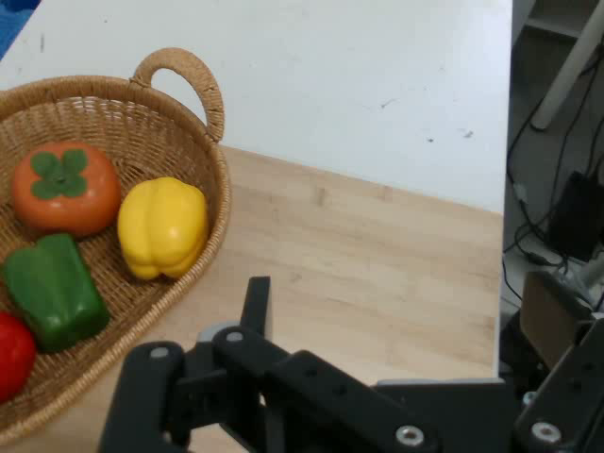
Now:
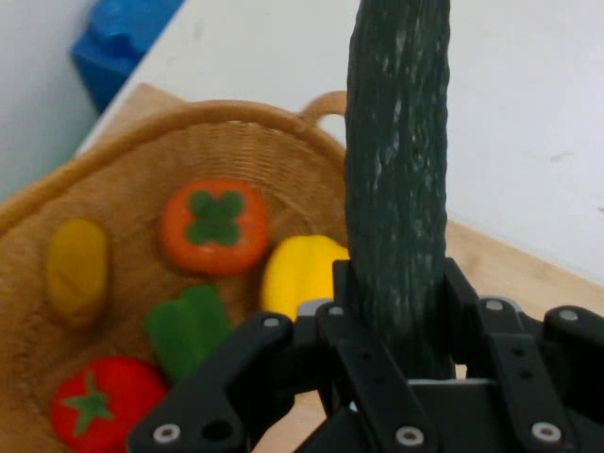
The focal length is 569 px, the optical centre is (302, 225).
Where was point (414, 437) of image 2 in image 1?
on the gripper
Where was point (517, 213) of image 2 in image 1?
[357, 153]
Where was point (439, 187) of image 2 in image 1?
moved
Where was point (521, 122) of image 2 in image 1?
[351, 81]
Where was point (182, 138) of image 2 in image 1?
[26, 119]
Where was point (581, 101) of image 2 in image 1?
[400, 58]
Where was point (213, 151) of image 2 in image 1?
[61, 131]
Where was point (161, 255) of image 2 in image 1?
[20, 231]
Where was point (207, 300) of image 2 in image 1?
[59, 246]
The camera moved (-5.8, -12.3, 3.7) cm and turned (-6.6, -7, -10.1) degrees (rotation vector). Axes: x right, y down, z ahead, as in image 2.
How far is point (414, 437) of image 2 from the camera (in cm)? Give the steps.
In image 1: it moves with the camera, so can't triangulate
Depth by eye ≈ 9.5 cm
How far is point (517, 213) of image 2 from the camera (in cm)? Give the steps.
In image 1: (357, 153)
Lens distortion: small
Corrected for the turn = (357, 153) rotated by (6.6, 7, 10.1) degrees = (448, 101)
Shift in y = 101 − 213 = -112 px
Pixels from centre = 101 − 225 = -124 px
Depth = (focal length × move down − pixels from centre × move ahead) / shift = (569 × (-12.3) − (-124) × 3.7) / (-112) = (-6998.7 − (-458.8)) / (-112) = -6539.9 / (-112) = 58.4 cm
